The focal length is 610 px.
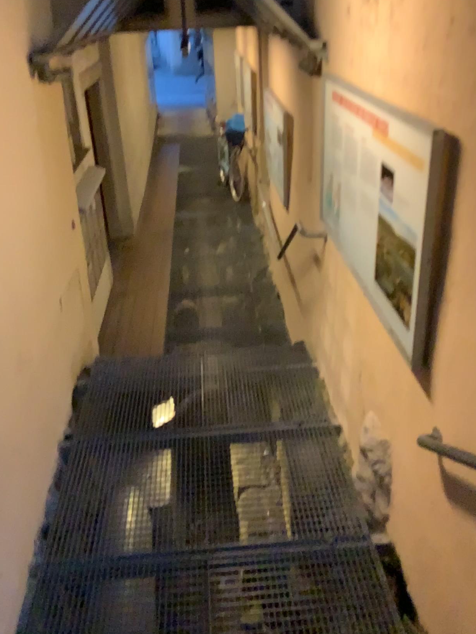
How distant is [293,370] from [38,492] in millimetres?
1882

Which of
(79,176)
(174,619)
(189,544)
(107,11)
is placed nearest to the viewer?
(174,619)

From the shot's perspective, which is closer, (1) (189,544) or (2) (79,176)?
(1) (189,544)

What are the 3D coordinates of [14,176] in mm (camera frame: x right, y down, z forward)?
(-1170, -740, 3178)

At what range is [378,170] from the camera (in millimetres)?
2584

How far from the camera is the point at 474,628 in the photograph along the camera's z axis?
1.93m

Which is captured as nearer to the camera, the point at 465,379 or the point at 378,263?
the point at 465,379

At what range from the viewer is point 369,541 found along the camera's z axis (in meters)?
3.00

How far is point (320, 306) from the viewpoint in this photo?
167 inches

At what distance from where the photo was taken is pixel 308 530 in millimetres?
3091

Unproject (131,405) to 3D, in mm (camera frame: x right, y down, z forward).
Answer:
(-708, 586, 4085)

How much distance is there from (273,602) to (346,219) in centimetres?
188

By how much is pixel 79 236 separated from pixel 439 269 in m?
3.32

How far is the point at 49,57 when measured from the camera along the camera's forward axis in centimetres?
374

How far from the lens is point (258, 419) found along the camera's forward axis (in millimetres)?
3896

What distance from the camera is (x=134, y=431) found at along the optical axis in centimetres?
385

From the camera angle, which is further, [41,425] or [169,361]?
[169,361]

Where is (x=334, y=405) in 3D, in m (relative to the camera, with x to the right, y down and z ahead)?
(0.62, 0.57, 3.97)

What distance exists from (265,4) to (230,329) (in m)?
2.41

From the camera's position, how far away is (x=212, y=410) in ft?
13.1

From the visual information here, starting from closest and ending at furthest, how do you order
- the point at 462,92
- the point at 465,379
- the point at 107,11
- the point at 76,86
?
the point at 462,92 < the point at 465,379 < the point at 107,11 < the point at 76,86

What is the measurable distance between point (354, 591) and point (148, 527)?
106 cm

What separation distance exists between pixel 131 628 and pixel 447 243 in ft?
6.70
